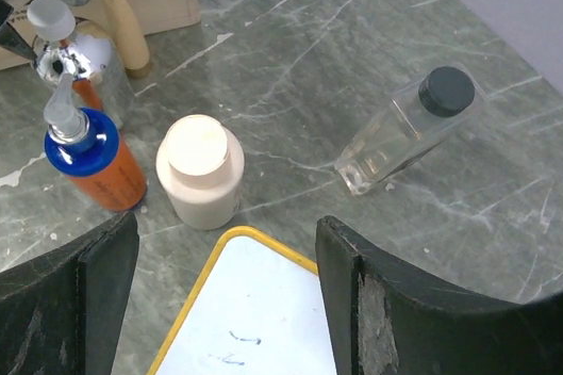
Please say whether the dark cap at <446, 90> lies to the right of the robot's hand. yes
How far forward until the jaws are level with the dark cap at <446, 90>? Tell me briefly. 0.151 m.
